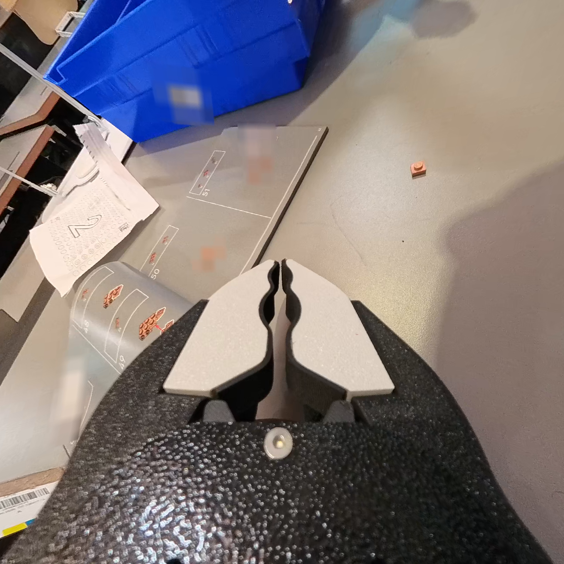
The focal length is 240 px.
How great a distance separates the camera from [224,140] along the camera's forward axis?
0.844ft

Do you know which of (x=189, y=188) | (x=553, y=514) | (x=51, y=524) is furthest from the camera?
(x=189, y=188)

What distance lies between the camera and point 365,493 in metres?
0.04

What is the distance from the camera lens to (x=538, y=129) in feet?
0.44

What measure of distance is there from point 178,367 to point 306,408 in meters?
0.09

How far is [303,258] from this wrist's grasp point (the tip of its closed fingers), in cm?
3.1

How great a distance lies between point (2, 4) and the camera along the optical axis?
11.77 inches

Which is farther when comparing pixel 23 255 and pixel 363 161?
pixel 23 255

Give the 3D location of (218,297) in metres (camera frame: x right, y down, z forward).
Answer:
(-0.026, 0.006, 0.096)

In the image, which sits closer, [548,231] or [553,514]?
[553,514]

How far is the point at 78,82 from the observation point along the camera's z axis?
0.26m

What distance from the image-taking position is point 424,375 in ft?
0.22

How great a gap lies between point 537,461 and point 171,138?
0.42 m

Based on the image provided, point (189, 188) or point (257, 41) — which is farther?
point (189, 188)

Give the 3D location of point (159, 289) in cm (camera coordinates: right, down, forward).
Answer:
(-9.5, 0.6, 18.4)

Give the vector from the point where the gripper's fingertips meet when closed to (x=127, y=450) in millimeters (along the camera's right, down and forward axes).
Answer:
(-33, 47, -92)

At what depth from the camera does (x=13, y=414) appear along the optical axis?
247mm

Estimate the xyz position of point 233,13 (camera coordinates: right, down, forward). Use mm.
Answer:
(-37, -206, 181)

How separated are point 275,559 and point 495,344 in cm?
12.6

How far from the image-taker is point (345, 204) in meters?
0.17

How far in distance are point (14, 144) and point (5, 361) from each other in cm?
172.4

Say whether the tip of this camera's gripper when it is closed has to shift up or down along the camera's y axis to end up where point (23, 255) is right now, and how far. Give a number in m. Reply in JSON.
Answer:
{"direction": "up", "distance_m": 0.033}

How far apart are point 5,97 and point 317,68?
2468mm

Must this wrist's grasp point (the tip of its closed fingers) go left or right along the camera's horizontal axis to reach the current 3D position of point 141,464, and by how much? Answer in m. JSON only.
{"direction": "left", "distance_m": 0.026}

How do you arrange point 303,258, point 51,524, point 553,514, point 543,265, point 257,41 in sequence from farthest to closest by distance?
1. point 257,41
2. point 303,258
3. point 543,265
4. point 553,514
5. point 51,524

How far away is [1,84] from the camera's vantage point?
151.4cm

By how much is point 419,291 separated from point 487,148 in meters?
0.10
